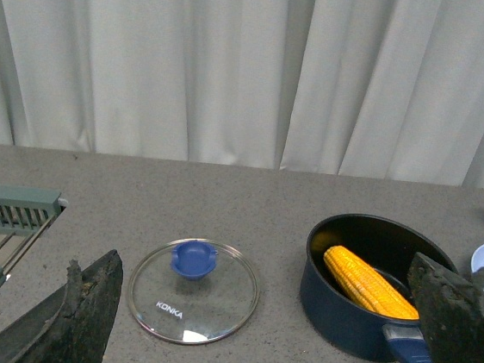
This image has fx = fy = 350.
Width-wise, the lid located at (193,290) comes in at 16.8 cm.
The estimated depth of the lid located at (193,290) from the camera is 44.7 cm.
